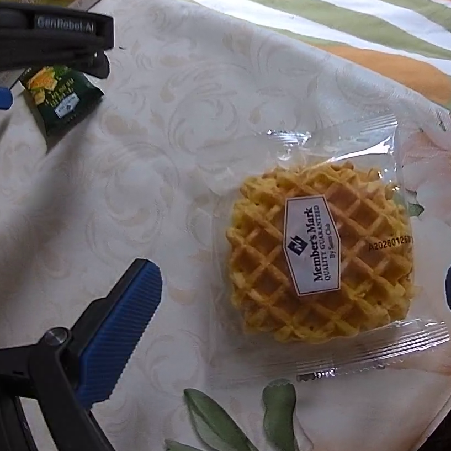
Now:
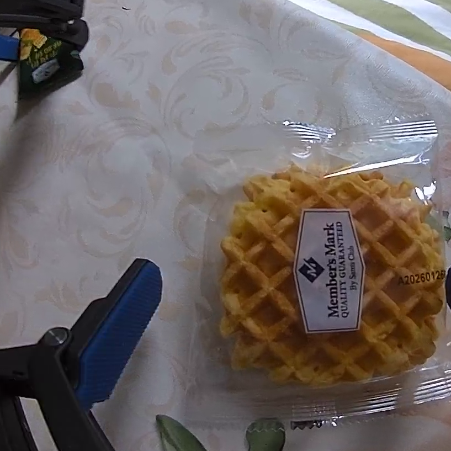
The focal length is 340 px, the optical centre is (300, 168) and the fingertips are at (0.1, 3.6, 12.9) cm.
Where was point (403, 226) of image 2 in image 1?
[370, 203]
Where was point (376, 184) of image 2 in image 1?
[345, 173]
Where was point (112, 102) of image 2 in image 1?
[122, 131]
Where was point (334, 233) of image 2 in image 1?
[313, 215]
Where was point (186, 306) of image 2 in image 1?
[202, 289]
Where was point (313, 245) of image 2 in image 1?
[297, 226]
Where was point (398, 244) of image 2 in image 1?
[367, 219]
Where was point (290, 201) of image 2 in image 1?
[277, 194]
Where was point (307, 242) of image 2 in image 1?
[291, 224]
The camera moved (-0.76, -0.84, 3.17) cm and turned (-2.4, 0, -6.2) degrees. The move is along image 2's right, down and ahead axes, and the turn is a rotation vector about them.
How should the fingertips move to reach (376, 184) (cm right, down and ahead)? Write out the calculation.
Match in image 1: (345, 173)
Lens distortion: small
Without the rotation = (345, 173) rotated by (2.4, 0, 6.2) degrees = (345, 164)
Shift in x = 345 - 376 = -31 px
Pixels from centre = 345 - 300 = 45 px
Depth = (focal length * move right - pixels from centre * move ahead) / shift = (340 * (-0.76) - 45 * 3.17) / (-31) = (-258.4 - 142.65) / (-31) = -401.05 / (-31) = 12.9 cm
Right of the camera = (x - centre x) * depth / focal length = (376 - 300) * 12.9 / 340 = 2.9 cm
Down from the camera = (y - centre y) * depth / focal length = (184 - 168) * 12.9 / 340 = 0.6 cm
Offset = (right, down, depth) - fingertips = (2.9, 0.6, 12.9) - (0.1, 3.6, 12.9) = (2.8, -3.0, 0.0) cm
Between the fingers? no
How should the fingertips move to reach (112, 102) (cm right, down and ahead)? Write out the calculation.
Match in image 1: (122, 131)
Lens distortion: too large to triangulate
Estimated depth ~ 16.8 cm
Right of the camera ~ -10.7 cm
Down from the camera ~ -3.7 cm
Offset = (right, down, depth) - fingertips = (-10.7, -3.7, 16.8) - (0.1, 3.6, 12.9) = (-10.8, -7.3, 3.9) cm
Between the fingers? no
